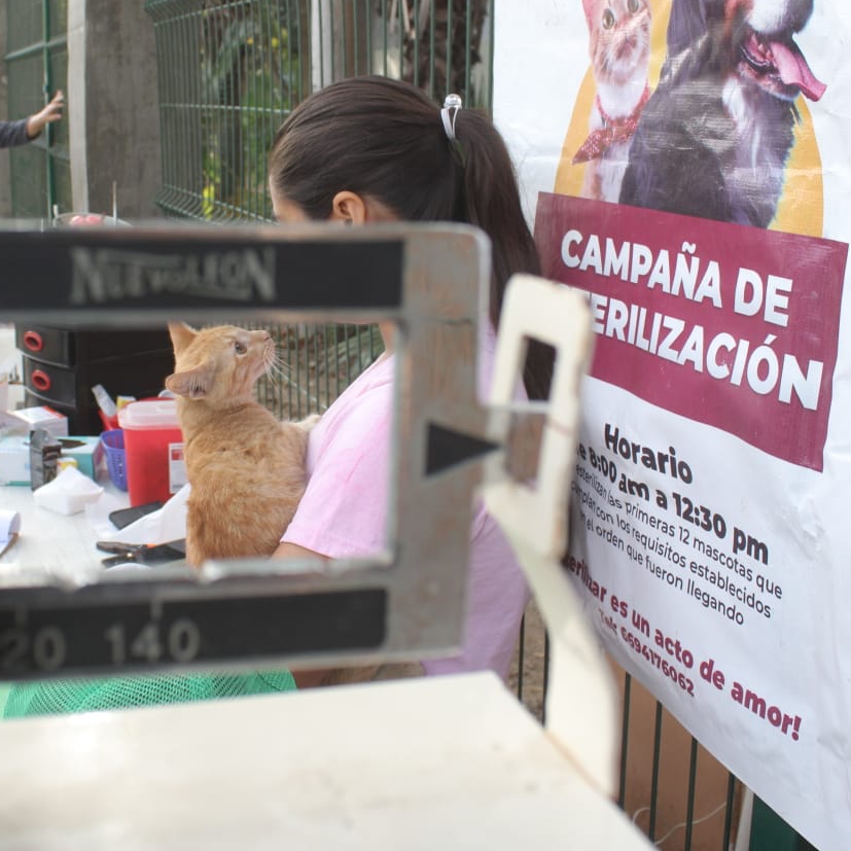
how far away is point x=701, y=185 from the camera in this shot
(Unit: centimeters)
Approximately 167.9 cm.
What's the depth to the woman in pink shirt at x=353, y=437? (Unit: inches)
75.5 in.
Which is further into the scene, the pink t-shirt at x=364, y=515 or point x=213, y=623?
Looks like the pink t-shirt at x=364, y=515.
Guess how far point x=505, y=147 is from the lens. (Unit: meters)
It's roughly 2.012 m from the lens.
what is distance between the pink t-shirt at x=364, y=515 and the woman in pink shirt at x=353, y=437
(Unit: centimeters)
Looks like 10.6 cm.
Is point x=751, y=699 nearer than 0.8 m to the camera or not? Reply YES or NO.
NO
